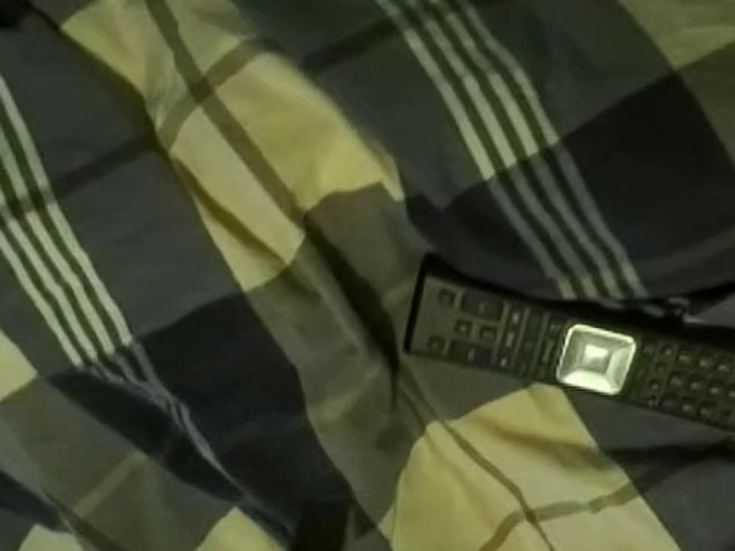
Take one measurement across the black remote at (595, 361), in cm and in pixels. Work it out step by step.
True size ≈ 4.3 cm
Edges: (589, 391), (608, 310)
Apparent size = sqrt((608 - 589)^2 + (391 - 310)^2) = 83 px
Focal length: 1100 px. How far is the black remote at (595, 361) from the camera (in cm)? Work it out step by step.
Depth = focal length * true size / apparent size = 1100 * 4.3 / 83 = 57.0 cm
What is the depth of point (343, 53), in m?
0.462
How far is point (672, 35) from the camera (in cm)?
47.9
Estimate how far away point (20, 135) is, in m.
0.486
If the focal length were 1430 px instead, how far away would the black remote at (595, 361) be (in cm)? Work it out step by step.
Depth = focal length * true size / apparent size = 1430 * 4.3 / 83 = 74.1 cm
